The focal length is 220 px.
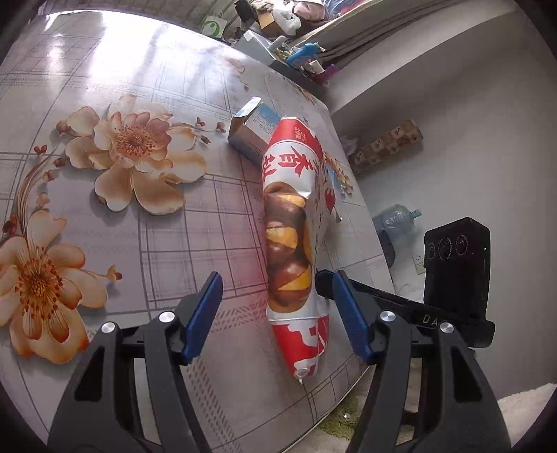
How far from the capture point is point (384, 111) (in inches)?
54.04

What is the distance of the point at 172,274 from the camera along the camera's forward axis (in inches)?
4.42

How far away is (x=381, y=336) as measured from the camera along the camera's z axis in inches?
2.56

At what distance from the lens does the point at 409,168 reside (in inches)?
59.66

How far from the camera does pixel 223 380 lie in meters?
0.10

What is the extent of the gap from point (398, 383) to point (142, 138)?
7.66 inches

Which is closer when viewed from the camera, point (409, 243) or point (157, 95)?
point (157, 95)

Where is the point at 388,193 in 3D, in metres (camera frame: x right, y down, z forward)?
(0.939, -0.276, 1.667)

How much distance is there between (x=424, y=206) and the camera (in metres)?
1.47

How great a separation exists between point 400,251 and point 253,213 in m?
1.82

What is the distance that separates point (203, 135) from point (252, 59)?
0.997 ft

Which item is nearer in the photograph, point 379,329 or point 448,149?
point 379,329

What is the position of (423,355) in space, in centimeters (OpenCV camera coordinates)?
(5.4, 4.8, 5.6)

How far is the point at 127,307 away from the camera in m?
0.09

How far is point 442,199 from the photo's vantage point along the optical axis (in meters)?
1.36

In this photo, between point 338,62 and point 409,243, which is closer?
point 338,62

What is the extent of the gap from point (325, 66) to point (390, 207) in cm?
118.3
